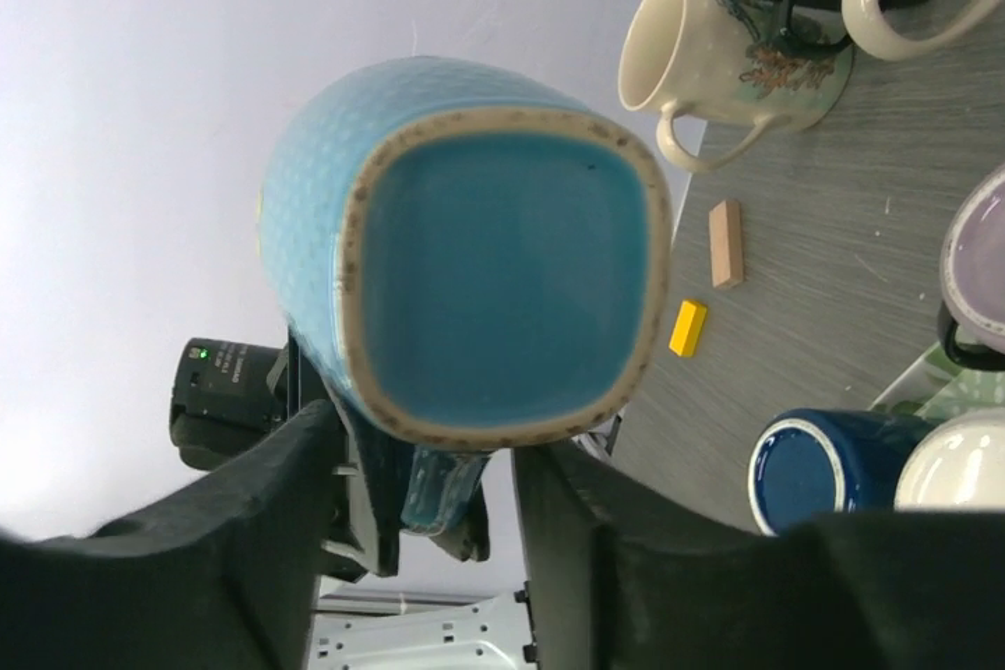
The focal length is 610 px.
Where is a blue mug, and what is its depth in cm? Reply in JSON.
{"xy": [831, 454], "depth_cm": 29.2}
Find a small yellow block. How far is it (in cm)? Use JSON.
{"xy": [691, 320], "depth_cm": 56.5}
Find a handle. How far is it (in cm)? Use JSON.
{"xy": [892, 48], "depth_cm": 27.3}
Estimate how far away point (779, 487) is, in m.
0.327
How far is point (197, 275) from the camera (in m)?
0.669
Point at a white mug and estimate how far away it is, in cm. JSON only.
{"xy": [702, 69], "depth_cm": 40.5}
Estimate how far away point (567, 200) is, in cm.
8.3
